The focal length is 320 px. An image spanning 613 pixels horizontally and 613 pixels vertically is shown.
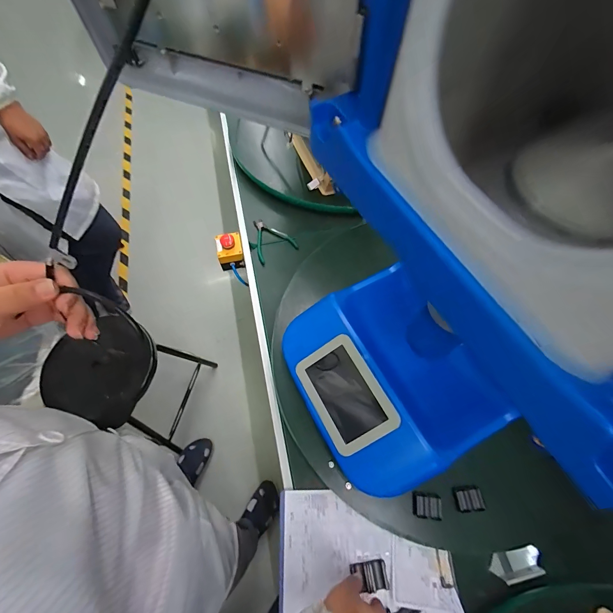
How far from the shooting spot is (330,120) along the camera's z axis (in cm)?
27.4

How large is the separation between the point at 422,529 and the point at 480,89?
628 mm

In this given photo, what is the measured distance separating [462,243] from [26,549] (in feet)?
1.081

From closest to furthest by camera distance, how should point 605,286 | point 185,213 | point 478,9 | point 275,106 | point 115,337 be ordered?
point 605,286
point 478,9
point 275,106
point 115,337
point 185,213

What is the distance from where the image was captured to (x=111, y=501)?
294 millimetres

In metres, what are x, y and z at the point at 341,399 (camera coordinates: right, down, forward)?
(0.110, 0.296, 1.013)

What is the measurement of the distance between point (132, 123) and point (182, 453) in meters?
1.692

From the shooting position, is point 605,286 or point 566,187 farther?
point 566,187

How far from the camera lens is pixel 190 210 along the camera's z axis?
6.424 feet

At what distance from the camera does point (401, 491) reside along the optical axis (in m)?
0.531

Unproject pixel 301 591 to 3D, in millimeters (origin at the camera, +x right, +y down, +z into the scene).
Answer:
(-8, 490, 548)

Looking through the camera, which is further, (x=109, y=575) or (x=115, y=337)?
(x=115, y=337)

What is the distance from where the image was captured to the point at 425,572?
55.5 centimetres

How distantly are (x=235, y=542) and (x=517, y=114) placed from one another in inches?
31.31

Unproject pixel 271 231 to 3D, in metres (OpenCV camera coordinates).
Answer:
(-0.095, -0.203, 0.869)

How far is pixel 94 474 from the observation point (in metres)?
0.285

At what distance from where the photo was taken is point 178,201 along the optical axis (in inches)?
75.86

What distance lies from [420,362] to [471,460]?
0.198m

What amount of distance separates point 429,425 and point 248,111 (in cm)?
56.5

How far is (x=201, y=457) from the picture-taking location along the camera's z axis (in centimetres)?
111.3

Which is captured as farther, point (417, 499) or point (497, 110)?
point (417, 499)

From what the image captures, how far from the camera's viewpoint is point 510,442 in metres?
0.590

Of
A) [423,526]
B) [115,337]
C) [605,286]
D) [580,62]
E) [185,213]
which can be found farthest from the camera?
[185,213]
